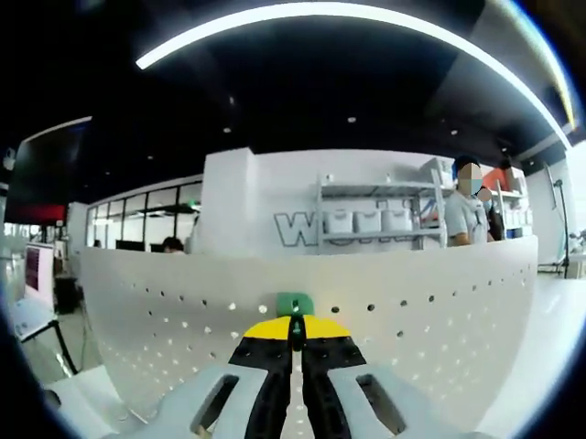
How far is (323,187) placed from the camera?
2.09m

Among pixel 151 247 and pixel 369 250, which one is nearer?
pixel 369 250

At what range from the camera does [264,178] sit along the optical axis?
2.79 meters

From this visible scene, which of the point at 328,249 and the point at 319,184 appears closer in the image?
the point at 319,184

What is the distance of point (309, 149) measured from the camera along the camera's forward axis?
2.75 m

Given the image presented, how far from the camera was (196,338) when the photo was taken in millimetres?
132

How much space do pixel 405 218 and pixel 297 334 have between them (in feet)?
7.18

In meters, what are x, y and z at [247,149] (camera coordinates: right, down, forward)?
(-0.716, -1.129, 2.627)

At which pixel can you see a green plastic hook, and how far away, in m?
[295, 303], 0.123 m

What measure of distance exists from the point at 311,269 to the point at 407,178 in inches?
118.16

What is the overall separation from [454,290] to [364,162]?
9.309 feet

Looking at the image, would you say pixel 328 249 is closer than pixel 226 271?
No

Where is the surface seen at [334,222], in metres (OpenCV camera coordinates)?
(0.387, -0.038, 1.956)

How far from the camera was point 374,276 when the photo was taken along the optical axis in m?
0.12

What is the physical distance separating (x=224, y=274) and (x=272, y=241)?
2.56 metres

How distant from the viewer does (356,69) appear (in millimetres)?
1340

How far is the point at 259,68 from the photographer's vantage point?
137.4 cm

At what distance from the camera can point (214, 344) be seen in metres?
0.13
